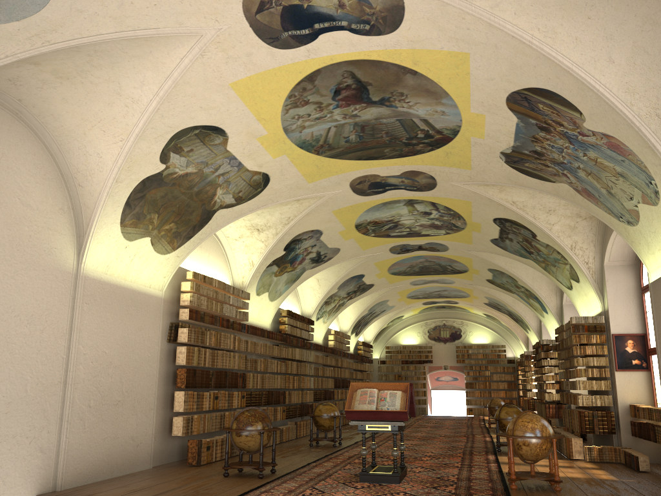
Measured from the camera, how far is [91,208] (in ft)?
36.8

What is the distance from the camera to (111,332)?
12.2 m

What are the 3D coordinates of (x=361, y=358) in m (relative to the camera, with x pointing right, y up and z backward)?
(1.95, -6.30, -36.31)

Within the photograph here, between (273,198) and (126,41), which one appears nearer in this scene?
(126,41)

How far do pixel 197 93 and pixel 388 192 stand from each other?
7871 millimetres

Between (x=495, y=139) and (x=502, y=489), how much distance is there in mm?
7004

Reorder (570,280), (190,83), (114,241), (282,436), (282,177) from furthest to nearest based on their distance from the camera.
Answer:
1. (282,436)
2. (570,280)
3. (282,177)
4. (114,241)
5. (190,83)

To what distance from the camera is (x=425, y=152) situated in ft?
45.4

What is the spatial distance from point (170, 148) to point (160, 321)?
15.6 ft

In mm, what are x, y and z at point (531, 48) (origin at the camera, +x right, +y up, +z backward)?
(3023, 3175, -8603)

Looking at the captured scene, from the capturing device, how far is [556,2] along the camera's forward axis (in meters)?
7.79

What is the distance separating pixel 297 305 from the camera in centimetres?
2575

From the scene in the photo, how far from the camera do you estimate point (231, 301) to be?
17.0 m

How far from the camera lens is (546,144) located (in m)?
11.3

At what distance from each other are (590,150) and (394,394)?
5.98 meters

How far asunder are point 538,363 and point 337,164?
14925 mm

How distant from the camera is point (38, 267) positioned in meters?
10.3

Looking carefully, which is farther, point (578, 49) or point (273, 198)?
point (273, 198)

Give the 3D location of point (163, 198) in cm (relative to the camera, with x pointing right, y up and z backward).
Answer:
(-364, 133, -1249)

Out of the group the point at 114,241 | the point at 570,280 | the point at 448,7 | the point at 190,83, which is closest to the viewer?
the point at 448,7

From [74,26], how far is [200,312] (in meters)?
8.48

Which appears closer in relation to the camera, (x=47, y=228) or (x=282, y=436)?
(x=47, y=228)

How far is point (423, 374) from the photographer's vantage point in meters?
40.8
